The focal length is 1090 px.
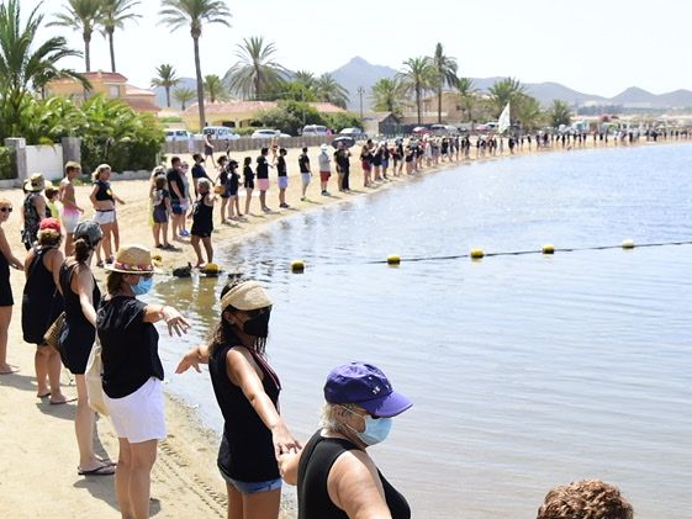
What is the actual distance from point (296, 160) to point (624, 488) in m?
44.1

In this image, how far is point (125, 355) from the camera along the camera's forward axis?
20.9 ft

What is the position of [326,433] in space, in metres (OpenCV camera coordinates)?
(-0.06, 0.58, 3.62)

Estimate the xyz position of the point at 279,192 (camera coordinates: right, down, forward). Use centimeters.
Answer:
(-195, -199, 3407)

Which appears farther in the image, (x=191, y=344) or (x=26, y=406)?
(x=191, y=344)

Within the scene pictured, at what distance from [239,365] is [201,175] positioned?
17.7 metres

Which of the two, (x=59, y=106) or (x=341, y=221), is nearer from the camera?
(x=341, y=221)

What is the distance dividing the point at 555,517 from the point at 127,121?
3712cm

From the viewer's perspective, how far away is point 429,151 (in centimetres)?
6354

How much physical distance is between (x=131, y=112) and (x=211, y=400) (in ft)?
97.0

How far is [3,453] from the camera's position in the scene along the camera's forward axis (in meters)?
8.67

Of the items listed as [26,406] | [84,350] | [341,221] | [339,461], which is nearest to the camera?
[339,461]

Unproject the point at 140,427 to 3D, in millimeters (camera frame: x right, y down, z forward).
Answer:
(-1165, 970, 6430)

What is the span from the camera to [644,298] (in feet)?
58.0

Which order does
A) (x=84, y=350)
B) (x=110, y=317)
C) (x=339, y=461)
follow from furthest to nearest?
1. (x=84, y=350)
2. (x=110, y=317)
3. (x=339, y=461)

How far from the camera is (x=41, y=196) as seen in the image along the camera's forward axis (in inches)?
508

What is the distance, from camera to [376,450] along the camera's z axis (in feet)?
31.0

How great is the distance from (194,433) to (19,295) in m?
7.84

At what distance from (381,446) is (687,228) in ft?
77.0

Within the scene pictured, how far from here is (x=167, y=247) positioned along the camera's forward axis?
22584 millimetres

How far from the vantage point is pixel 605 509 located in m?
2.51

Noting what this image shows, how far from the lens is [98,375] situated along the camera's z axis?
256 inches

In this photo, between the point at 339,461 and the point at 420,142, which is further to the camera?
the point at 420,142
